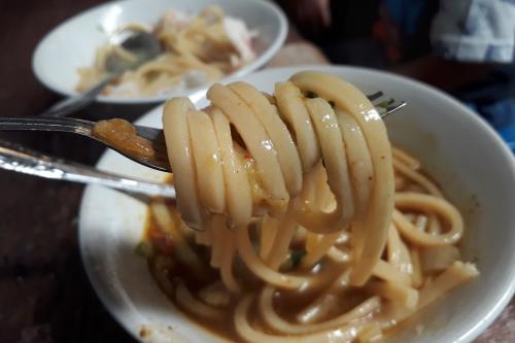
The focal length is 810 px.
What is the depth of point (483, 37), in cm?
54.4
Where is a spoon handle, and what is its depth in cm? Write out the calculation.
Pixel: (77, 100)
Endpoints: (41, 115), (117, 75)
Size in the image = √((117 − 41)² + (115 − 75)²) = 86 px
True size ≈ 5.6 cm
Distance from the camera = focal length × true size / size in the image = 810 × 5.6 / 86 = 52.7 cm
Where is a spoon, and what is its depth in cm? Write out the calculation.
Pixel: (113, 69)
Endpoints: (42, 115), (155, 37)
Size in the image = √((155 − 42)² + (115 − 37)²) = 137 px
True size ≈ 10.7 cm
Distance from the camera = focal length × true size / size in the image = 810 × 10.7 / 137 = 63.3 cm
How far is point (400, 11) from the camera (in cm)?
65.1
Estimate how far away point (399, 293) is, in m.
0.401
